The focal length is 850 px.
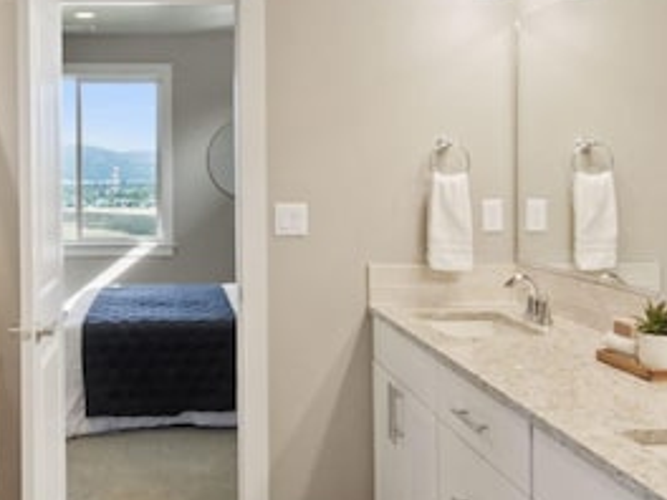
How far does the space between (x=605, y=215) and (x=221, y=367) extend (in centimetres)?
242

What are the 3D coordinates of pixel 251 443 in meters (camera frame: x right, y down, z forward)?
(-0.32, 0.71, 3.20)

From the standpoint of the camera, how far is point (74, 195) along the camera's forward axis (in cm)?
673

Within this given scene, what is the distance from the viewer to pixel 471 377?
221 centimetres

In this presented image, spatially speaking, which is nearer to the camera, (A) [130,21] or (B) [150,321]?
(B) [150,321]

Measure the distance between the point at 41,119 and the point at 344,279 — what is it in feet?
4.29

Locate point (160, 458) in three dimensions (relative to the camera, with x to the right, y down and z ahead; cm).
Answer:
(-84, 100, 409)

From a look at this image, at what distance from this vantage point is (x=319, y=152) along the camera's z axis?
3.19 metres

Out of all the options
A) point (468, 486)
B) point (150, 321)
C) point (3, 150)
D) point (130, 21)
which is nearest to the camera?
point (468, 486)

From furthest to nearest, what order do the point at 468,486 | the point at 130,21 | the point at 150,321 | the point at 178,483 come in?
1. the point at 130,21
2. the point at 150,321
3. the point at 178,483
4. the point at 468,486

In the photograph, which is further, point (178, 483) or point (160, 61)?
point (160, 61)

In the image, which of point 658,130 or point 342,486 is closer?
point 658,130

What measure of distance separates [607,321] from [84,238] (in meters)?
4.96

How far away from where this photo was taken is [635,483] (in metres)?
1.46

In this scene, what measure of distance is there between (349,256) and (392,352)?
44 centimetres

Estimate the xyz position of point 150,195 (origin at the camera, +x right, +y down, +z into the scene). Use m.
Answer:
(-1.55, -0.46, 6.99)

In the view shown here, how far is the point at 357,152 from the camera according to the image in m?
3.22

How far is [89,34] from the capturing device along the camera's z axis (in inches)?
263

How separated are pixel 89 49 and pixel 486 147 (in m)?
4.50

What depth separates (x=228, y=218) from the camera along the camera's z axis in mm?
7026

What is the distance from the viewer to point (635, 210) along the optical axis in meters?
2.59

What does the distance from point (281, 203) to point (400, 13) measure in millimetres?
844

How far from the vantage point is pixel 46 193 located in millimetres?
2563
